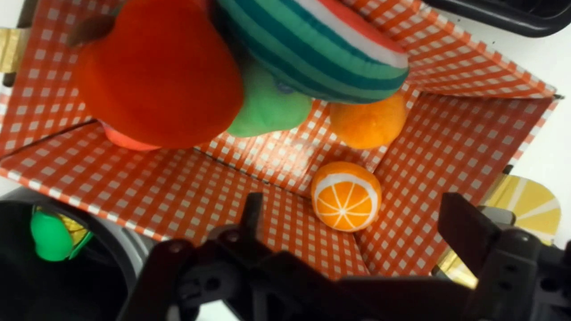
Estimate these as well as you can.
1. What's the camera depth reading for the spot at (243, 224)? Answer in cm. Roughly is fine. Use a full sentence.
The spot at (243, 224) is at a depth of 13 cm.
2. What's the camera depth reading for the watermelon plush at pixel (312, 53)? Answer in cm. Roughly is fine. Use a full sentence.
The depth of the watermelon plush at pixel (312, 53) is 17 cm.
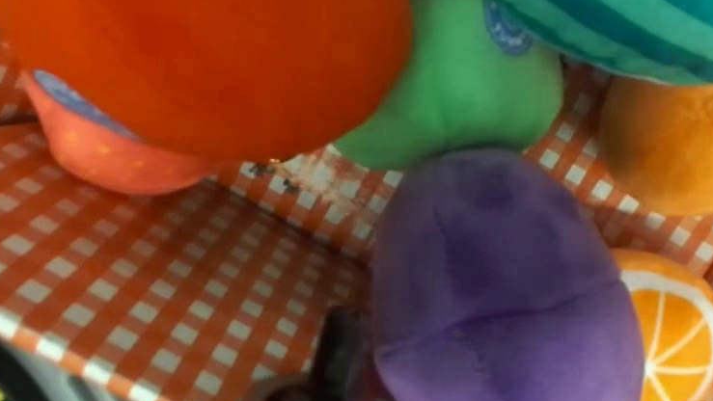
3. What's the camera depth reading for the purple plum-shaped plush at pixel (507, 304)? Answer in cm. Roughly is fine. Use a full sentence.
The purple plum-shaped plush at pixel (507, 304) is at a depth of 14 cm.
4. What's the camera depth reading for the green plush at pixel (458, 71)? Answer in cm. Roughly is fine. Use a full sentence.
The depth of the green plush at pixel (458, 71) is 17 cm.
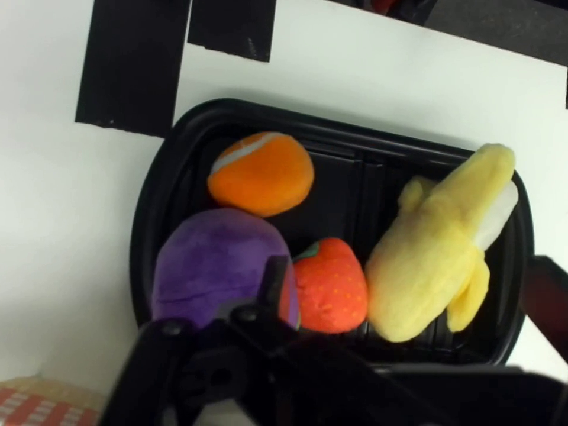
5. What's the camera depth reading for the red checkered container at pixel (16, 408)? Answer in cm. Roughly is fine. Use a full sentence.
The red checkered container at pixel (16, 408) is at a depth of 17 cm.
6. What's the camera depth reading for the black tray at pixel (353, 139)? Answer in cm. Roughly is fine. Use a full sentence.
The depth of the black tray at pixel (353, 139) is 26 cm.
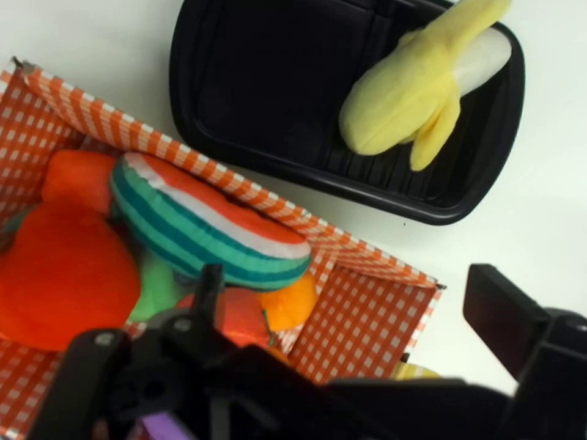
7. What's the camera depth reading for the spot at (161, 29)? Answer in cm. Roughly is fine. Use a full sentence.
The spot at (161, 29) is at a depth of 31 cm.
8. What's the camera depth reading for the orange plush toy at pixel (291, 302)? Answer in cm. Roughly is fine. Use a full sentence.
The depth of the orange plush toy at pixel (291, 302) is 31 cm.
